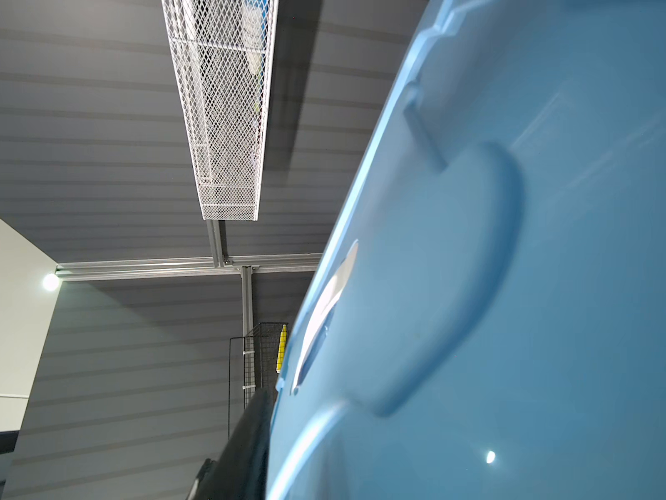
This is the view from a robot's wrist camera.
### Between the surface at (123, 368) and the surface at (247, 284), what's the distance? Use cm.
approx. 40.8 centimetres

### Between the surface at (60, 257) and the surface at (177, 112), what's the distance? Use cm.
approx. 64.2 centimetres

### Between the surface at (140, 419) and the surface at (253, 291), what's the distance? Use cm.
approx. 44.3 centimetres

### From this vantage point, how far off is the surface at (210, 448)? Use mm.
approx. 733 millimetres

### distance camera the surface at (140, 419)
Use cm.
approx. 71.0 centimetres

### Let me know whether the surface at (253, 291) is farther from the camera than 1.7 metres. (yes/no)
no

